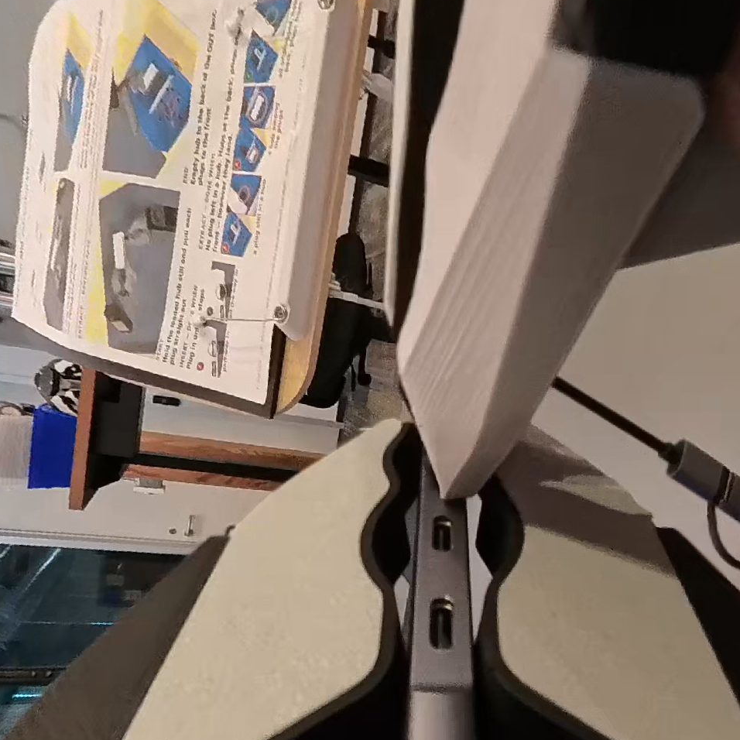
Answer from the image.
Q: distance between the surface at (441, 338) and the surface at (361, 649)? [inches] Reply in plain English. 1.5 inches or so.
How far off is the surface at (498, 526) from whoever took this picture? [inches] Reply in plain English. Roughly 3.8 inches from the viewpoint.
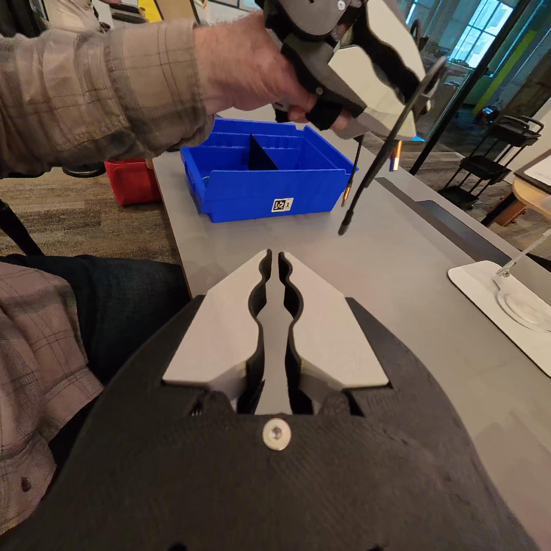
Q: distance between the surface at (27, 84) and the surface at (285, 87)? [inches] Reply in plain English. 9.0 inches or so.
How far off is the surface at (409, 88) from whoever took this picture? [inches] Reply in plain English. Roughly 7.4 inches from the viewpoint.
